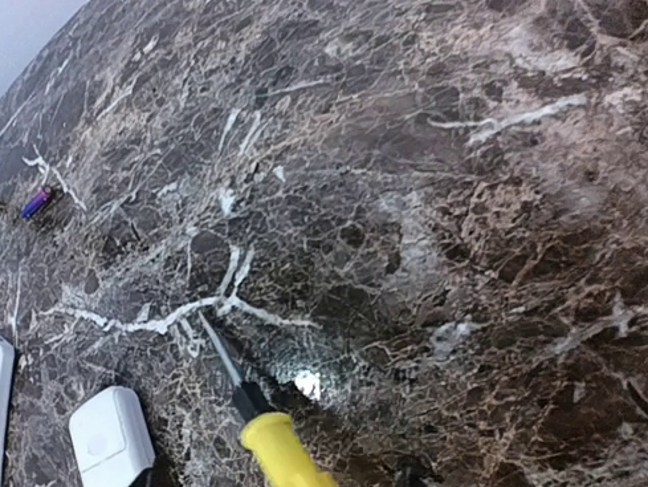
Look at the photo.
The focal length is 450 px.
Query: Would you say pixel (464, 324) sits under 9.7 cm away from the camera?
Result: No.
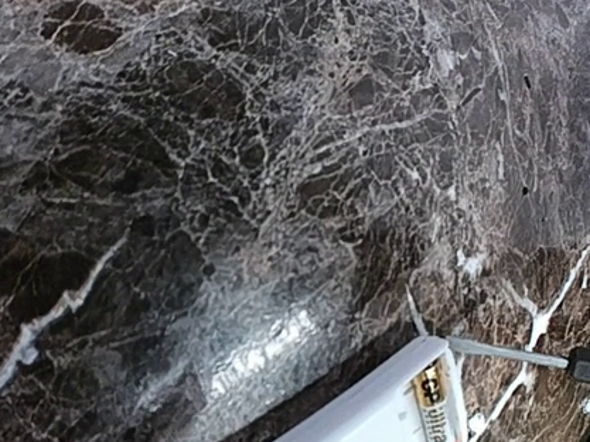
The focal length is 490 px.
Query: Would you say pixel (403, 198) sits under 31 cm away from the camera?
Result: Yes.
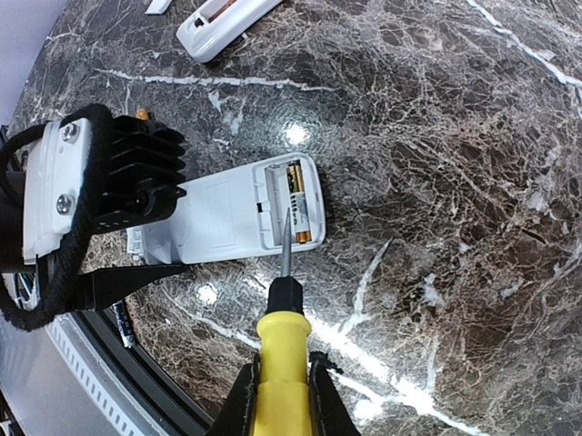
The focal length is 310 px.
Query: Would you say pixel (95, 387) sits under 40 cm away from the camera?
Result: Yes.
